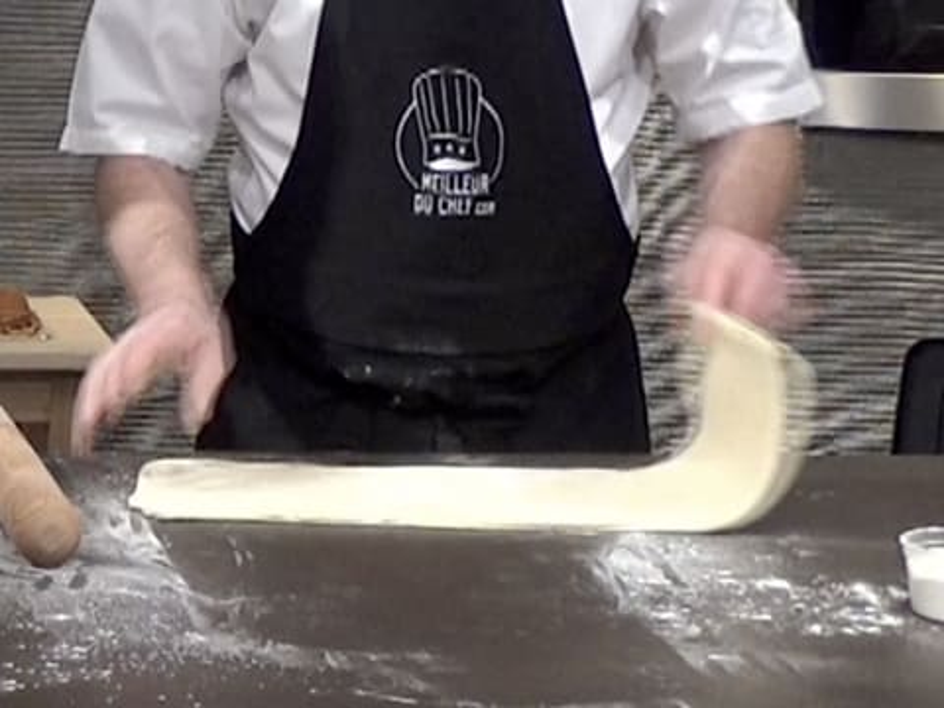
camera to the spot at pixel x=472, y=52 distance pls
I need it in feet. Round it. 10 ft.
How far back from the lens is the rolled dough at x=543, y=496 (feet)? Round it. 9 ft.
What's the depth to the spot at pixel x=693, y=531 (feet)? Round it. 9 ft.
